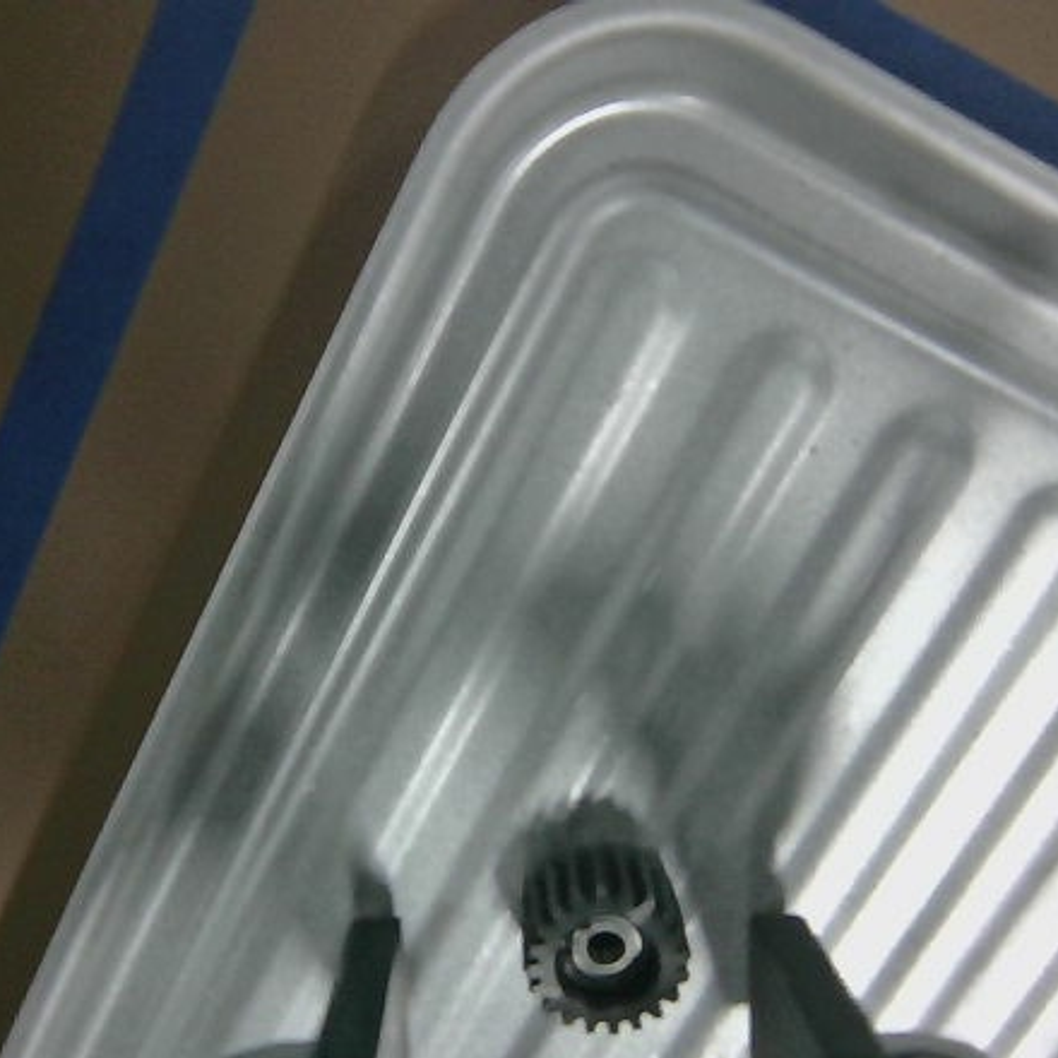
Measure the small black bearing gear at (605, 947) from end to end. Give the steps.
True size ~ 2.4 cm
Opposite edges: (598, 842), (612, 1032)
Apparent size = sqrt((612 - 598)**2 + (1032 - 842)**2) = 191 px
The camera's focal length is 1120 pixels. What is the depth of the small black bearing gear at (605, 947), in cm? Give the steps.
Distance = focal length * true size / apparent size = 1120 * 2.4 / 191 = 14.1 cm
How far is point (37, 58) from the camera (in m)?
0.130
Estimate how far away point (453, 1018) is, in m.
0.158
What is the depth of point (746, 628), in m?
0.145
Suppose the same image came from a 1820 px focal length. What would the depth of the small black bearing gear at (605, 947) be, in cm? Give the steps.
Distance = focal length * true size / apparent size = 1820 * 2.4 / 191 = 22.9 cm
